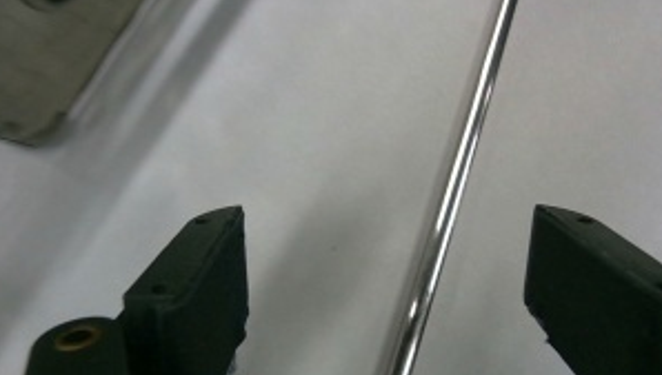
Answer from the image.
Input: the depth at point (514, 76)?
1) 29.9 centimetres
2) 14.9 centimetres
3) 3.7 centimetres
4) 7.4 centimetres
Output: 2) 14.9 centimetres
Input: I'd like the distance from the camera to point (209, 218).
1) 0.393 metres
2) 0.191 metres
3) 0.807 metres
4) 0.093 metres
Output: 4) 0.093 metres
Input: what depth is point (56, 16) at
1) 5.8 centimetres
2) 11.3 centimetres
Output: 2) 11.3 centimetres
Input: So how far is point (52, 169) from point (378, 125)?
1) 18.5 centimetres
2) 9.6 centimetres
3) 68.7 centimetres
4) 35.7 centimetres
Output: 2) 9.6 centimetres
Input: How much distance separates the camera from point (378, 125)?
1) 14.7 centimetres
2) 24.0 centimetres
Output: 1) 14.7 centimetres
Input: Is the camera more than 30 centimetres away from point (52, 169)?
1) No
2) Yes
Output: 1) No
